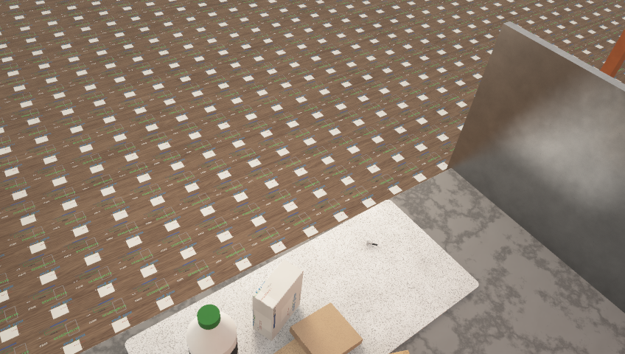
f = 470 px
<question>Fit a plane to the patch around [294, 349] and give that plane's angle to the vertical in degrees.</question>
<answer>90</answer>
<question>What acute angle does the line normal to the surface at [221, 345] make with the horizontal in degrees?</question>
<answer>32</answer>
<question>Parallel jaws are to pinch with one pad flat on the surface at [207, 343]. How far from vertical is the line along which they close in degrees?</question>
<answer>58</answer>
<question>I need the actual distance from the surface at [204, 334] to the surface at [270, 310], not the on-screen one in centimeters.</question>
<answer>12.1</answer>
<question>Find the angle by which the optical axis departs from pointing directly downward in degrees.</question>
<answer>45</answer>
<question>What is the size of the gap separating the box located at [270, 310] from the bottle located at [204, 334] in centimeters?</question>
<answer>5.2</answer>
